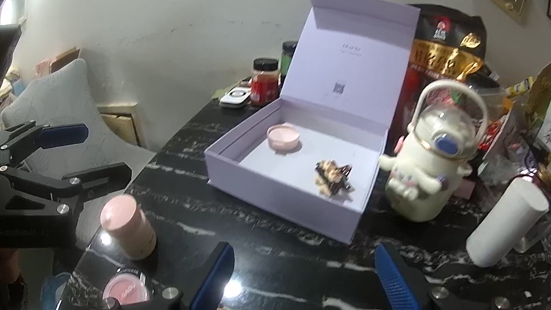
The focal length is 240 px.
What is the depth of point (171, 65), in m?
0.626
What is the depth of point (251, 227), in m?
0.290
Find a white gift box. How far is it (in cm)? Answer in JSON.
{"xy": [345, 76], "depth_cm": 41.0}
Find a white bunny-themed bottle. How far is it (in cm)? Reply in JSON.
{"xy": [428, 166], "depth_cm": 25.1}
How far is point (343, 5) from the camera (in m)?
0.377
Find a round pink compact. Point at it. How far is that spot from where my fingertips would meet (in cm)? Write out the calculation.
Where the fingertips would meet: pixel (306, 246), depth ≈ 12.9 cm
Round pink compact: pixel (283, 137), depth ≈ 41.0 cm
Ahead = object depth − fingertip depth = 41.0 − 12.9 = 28.1 cm
Right of the fingertips ≈ -3.7 cm
Down from the fingertips ≈ -11.5 cm
Total distance = √(ahead² + right² + down²) = √(28.1² + (-3.7)² + (-11.5)²) = 30.6 cm
